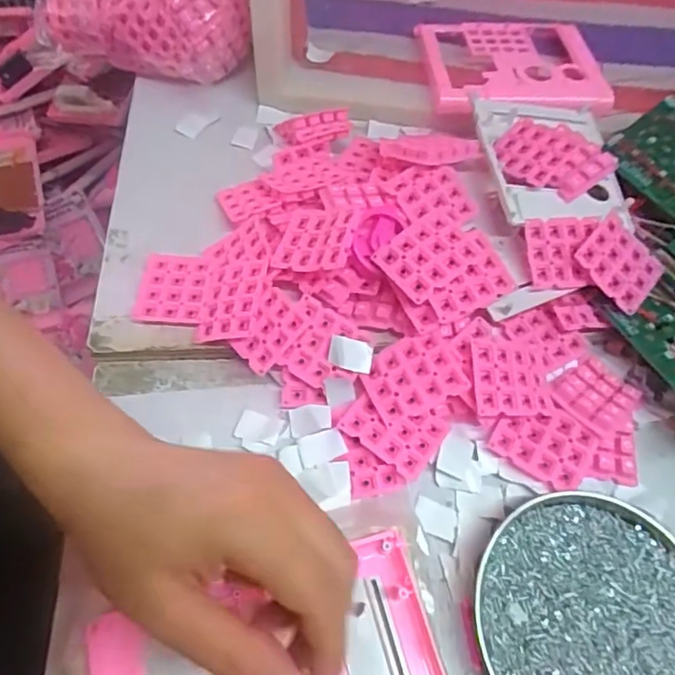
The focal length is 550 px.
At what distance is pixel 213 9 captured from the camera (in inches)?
18.41

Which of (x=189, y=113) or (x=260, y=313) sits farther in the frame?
(x=189, y=113)

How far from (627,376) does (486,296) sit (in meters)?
0.125

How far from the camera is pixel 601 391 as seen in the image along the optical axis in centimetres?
37.7

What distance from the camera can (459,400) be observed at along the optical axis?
0.372 meters

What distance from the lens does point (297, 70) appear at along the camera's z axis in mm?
527

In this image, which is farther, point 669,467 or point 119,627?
point 669,467

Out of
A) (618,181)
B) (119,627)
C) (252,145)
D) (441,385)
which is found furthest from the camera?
(252,145)

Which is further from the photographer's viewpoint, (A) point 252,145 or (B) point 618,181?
(A) point 252,145

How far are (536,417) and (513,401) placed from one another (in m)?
0.023

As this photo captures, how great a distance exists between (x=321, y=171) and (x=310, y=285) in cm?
11.8

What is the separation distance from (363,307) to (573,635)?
234 millimetres

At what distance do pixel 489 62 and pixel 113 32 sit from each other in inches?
14.08

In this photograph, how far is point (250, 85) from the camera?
52.8 cm

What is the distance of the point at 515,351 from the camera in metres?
0.370

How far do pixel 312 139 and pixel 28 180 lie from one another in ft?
1.876

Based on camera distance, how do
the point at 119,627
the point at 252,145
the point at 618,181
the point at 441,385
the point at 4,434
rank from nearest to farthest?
the point at 4,434 → the point at 119,627 → the point at 441,385 → the point at 618,181 → the point at 252,145

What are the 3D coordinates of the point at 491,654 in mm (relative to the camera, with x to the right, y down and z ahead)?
(85, 174, 302)

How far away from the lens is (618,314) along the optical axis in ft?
1.283

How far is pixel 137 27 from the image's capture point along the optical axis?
1.609 ft

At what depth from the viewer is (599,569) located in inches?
12.84

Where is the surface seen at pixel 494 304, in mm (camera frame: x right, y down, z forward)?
(109, -23, 379)

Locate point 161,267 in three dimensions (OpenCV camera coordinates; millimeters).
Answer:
(-132, -52, 405)
